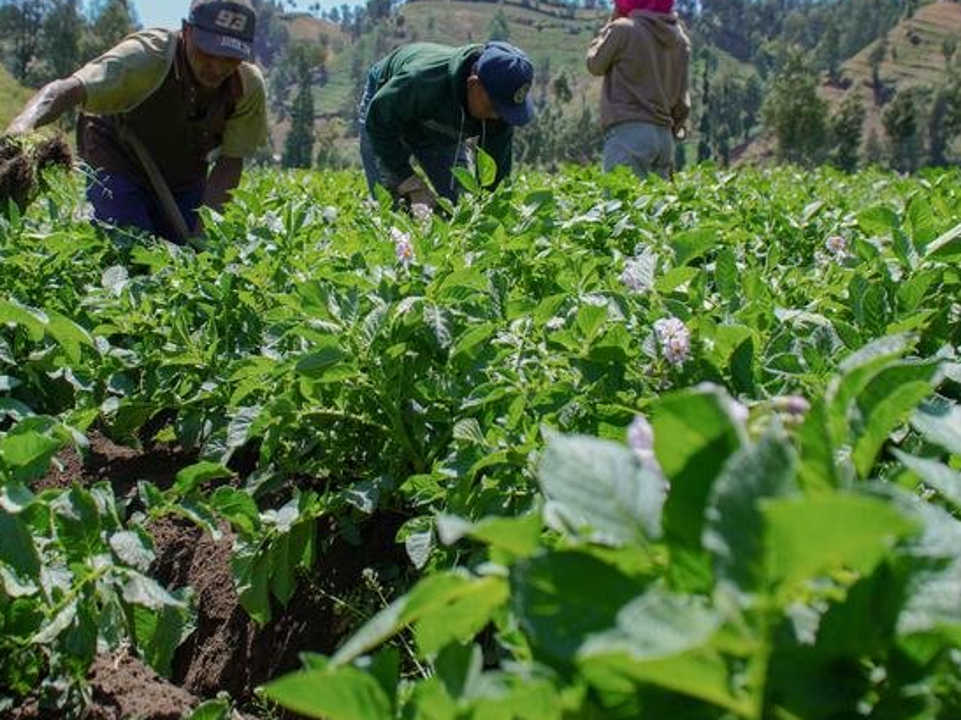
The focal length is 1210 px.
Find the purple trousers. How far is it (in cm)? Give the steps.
Pixel: (139, 204)
Opposite edges: (86, 192), (201, 223)
Apparent size = √((201 − 86)² + (223 − 192)²) = 119 px
Actual size ≈ 41.6 cm
Distance from the camera = focal length × actual size ÷ apparent size = 1210 × 41.6 ÷ 119 = 423.0 cm
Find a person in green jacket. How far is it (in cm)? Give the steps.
Pixel: (441, 115)
Opposite edges: (362, 169), (526, 57)
Apparent size = √((526 − 362)² + (169 − 57)²) = 199 px
Actual size ≈ 78.4 cm
Distance from the camera = focal length × actual size ÷ apparent size = 1210 × 78.4 ÷ 199 = 476.7 cm
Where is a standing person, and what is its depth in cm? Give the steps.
Pixel: (166, 118)
Opposite edges: (92, 209), (253, 6)
Apparent size = √((253 − 92)² + (209 − 6)²) = 259 px
Actual size ≈ 93.4 cm
Distance from the camera = focal length × actual size ÷ apparent size = 1210 × 93.4 ÷ 259 = 436.3 cm
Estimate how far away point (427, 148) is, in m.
4.928
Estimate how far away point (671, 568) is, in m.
1.249
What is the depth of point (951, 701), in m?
1.265
